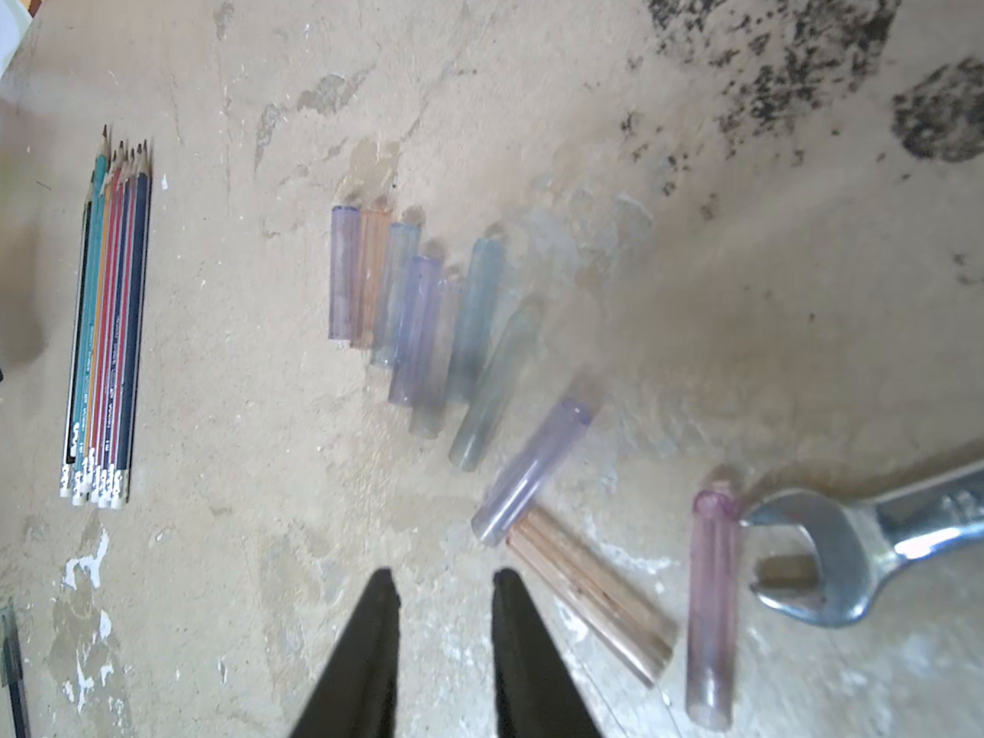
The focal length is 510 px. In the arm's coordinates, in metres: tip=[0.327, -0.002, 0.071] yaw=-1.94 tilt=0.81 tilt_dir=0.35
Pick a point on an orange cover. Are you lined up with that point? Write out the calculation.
Orange cover: at (590, 593)
Going straight down, the gripper lands at: (566, 522)
Gap right in the image ≈ 0.006 m
Gap up in the image ≈ -0.017 m
Image right, in the arm's axes = (cos(yaw), sin(yaw)) = (cos(-1.94), sin(-1.94)) = (-0.361, -0.933)
Image up, in the arm's axes = (-sin(yaw), cos(yaw)) = (0.933, -0.361)
Move = gap right × image right + gap up × image up = 0.006 × (-0.361, -0.933) + (-0.017) × (0.933, -0.361) = (-0.018, 0.001) m
Target = tip + move = (0.327, -0.002) + (-0.018, 0.001) = (0.309, -0.001) m
Length of the move = √((-0.018)² + 0.001²) = 0.018 m
Lined up (within 0.02 m)? 0.018 < 0.02, so yes
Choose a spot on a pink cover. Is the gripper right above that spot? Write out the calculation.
Pink cover: at (712, 605)
Going straight down, the gripper lands at: (566, 522)
Gap right in the image ≈ 0.036 m
Gap up in the image ≈ -0.013 m
Image right, in the arm's axes = (cos(yaw), sin(yaw)) = (cos(-1.94), sin(-1.94)) = (-0.361, -0.933)
Image up, in the arm's axes = (-sin(yaw), cos(yaw)) = (0.933, -0.361)
Move = gap right × image right + gap up × image up = 0.036 × (-0.361, -0.933) + (-0.013) × (0.933, -0.361) = (-0.025, -0.029) m
Target = tip + move = (0.327, -0.002) + (-0.025, -0.029) = (0.302, -0.031) m
Length of the move = √((-0.025)² + (-0.029)²) = 0.038 m
Lined up (within 0.02 m)? 0.038 ≥ 0.02, so no
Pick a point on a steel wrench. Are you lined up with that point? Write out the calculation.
Steel wrench: at (940, 534)
Going straight down, the gripper lands at: (566, 522)
Gap right in the image ≈ 0.078 m
Gap up in the image ≈ 0.010 m, after correcting for the viewing angle (in raw pixels, the point is below the landing spot)
Image right, in the arm's axes = (cos(yaw), sin(yaw)) = (cos(-1.94), sin(-1.94)) = (-0.361, -0.933)
Image up, in the arm's axes = (-sin(yaw), cos(yaw)) = (0.933, -0.361)
Move = gap right × image right + gap up × image up = 0.078 × (-0.361, -0.933) + 0.010 × (0.933, -0.361) = (-0.019, -0.076) m
Target = tip + move = (0.327, -0.002) + (-0.019, -0.076) = (0.308, -0.078) m
Length of the move = √((-0.019)² + (-0.076)²) = 0.078 m
Lined up (within 0.02 m)? 0.078 ≥ 0.02, so no
